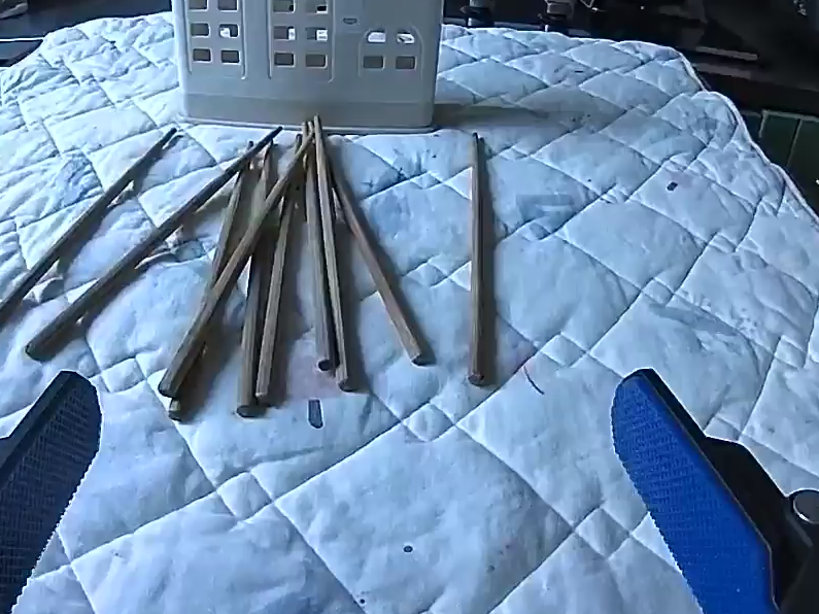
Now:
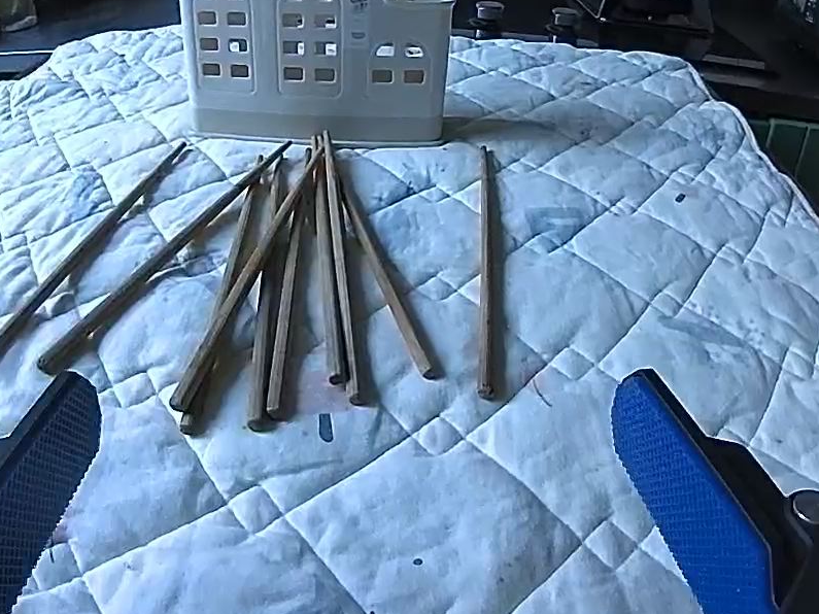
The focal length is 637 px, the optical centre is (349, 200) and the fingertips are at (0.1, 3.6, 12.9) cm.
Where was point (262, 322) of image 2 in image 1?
[251, 308]
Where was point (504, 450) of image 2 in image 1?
[495, 437]
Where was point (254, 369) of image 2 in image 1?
[244, 354]
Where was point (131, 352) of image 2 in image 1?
[120, 338]
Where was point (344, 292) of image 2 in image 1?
[334, 277]
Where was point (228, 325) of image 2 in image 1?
[217, 310]
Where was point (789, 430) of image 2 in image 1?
[782, 419]
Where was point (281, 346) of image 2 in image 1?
[271, 332]
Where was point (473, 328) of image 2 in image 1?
[464, 314]
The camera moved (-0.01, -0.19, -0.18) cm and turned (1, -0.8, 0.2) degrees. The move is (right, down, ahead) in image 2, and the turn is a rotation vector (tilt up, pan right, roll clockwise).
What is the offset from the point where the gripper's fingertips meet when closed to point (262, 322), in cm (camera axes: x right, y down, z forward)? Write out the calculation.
Same point in image 1: (251, 308)
Lens distortion: small
Corrected for the turn = (251, 308) rotated by (-1, 0.8, -0.2) degrees = (260, 320)
Shift in x = 260 − 262 = -2 px, too small to triangulate
Depth by eye ≈ 27.8 cm
Right of the camera ≈ -3.9 cm
Down from the camera ≈ 5.5 cm
Offset = (right, down, depth) − fingertips = (-3.9, 5.5, 27.8) − (0.1, 3.6, 12.9) = (-4.0, 1.9, 14.9) cm
Between the fingers? no
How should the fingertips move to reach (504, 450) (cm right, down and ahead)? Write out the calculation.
Same point in image 1: (495, 437)
Lens distortion: too large to triangulate
Depth by eye ≈ 22.5 cm
Right of the camera ≈ 5.9 cm
Down from the camera ≈ 9.6 cm
Offset = (right, down, depth) − fingertips = (5.9, 9.6, 22.5) − (0.1, 3.6, 12.9) = (5.8, 6.0, 9.6) cm
Between the fingers? no
